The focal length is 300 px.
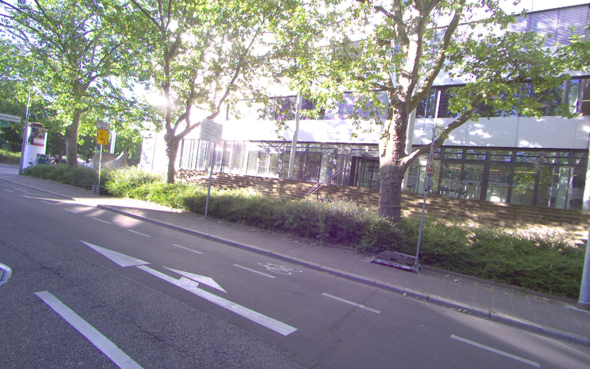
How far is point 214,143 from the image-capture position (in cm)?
1124

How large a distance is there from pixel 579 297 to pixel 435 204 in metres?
8.58

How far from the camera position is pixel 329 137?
2334 cm

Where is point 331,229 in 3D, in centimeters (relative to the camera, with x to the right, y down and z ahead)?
(102, 103, 886)

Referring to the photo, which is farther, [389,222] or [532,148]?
[532,148]

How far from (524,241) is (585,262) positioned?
1137 mm

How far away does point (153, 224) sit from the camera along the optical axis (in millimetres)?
9798

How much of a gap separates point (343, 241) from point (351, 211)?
0.96 metres

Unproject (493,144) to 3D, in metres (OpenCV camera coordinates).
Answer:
(11.55, -2.72, 17.74)

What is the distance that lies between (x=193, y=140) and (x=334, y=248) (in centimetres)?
2721

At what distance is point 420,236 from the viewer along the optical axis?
712cm

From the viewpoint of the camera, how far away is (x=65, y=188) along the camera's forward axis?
1700 cm

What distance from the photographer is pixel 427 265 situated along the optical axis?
757 centimetres

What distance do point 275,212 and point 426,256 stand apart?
16.5 feet

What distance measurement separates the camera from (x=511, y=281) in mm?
6628

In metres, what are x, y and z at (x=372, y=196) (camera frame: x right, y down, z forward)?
(4.17, 0.17, 16.54)

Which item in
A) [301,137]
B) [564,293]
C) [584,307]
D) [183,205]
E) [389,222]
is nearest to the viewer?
[584,307]

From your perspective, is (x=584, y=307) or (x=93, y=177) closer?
(x=584, y=307)

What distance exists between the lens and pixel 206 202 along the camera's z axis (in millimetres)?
12046

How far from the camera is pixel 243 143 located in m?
34.6

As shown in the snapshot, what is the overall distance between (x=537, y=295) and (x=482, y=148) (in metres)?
14.3

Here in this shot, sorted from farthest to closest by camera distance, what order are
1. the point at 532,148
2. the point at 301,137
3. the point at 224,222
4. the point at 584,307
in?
the point at 301,137 → the point at 532,148 → the point at 224,222 → the point at 584,307
